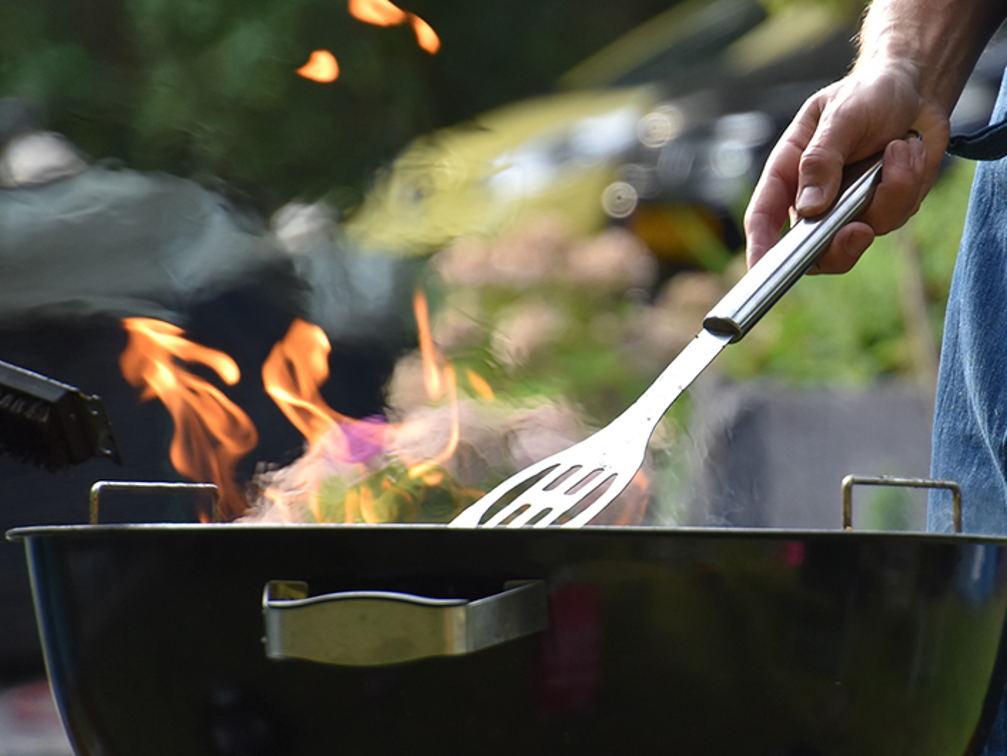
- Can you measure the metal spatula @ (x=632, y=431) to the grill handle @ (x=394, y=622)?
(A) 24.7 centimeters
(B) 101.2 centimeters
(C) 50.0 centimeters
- (A) 24.7 centimeters
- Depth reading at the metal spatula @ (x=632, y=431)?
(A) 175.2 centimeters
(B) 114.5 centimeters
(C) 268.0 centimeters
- (B) 114.5 centimeters
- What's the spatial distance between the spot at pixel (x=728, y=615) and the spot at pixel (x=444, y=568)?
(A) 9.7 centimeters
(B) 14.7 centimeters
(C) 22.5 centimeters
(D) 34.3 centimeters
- (B) 14.7 centimeters
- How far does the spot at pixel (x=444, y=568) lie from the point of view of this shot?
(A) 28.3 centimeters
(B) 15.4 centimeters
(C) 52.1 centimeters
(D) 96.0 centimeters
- (D) 96.0 centimeters
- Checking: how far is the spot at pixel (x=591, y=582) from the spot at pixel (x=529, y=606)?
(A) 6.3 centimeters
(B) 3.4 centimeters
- (B) 3.4 centimeters
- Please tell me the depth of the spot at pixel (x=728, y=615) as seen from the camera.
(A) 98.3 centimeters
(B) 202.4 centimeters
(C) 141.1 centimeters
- (A) 98.3 centimeters
